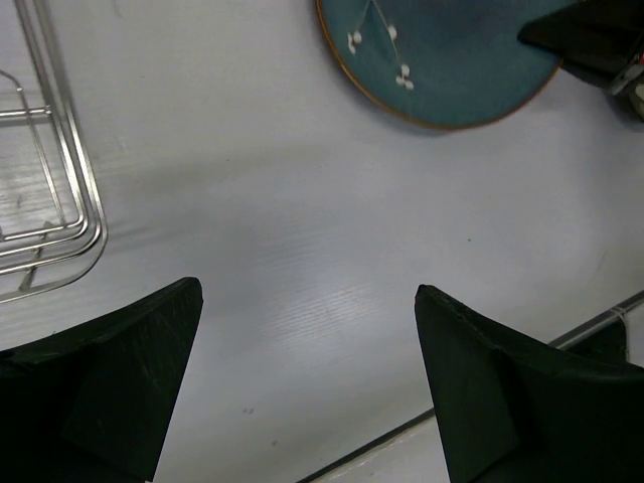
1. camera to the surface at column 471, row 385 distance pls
The surface at column 471, row 385 is at a depth of 0.092 metres.
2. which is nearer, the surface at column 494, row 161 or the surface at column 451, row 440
Of the surface at column 494, row 161 and the surface at column 451, row 440, the one in front from the camera's view is the surface at column 451, row 440.
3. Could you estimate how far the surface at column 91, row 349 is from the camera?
The camera sees the surface at column 91, row 349 at a depth of 0.082 metres.
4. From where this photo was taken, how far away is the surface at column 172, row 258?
The distance from the camera to the surface at column 172, row 258 comes out to 0.272 metres.
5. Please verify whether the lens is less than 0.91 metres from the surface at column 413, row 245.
Yes.
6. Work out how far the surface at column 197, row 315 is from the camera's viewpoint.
As far as I can tell, the surface at column 197, row 315 is 0.149 metres from the camera.
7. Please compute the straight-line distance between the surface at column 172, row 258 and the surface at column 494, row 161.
The actual distance between the surface at column 172, row 258 and the surface at column 494, row 161 is close to 0.322 metres.
